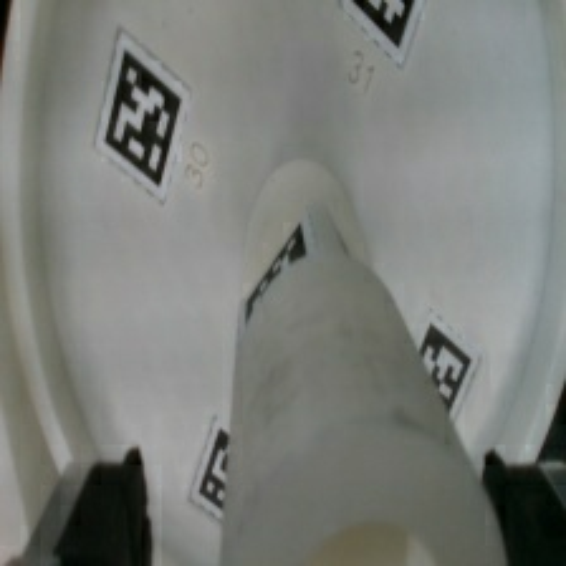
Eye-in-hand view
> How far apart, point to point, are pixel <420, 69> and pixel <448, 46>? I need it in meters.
0.010 m
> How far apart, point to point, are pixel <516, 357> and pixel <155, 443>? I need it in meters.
0.144 m
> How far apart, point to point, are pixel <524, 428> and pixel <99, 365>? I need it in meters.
0.163 m
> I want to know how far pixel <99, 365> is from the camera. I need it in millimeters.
151 mm
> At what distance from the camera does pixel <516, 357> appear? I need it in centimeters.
15.8 cm
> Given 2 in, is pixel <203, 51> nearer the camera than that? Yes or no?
No
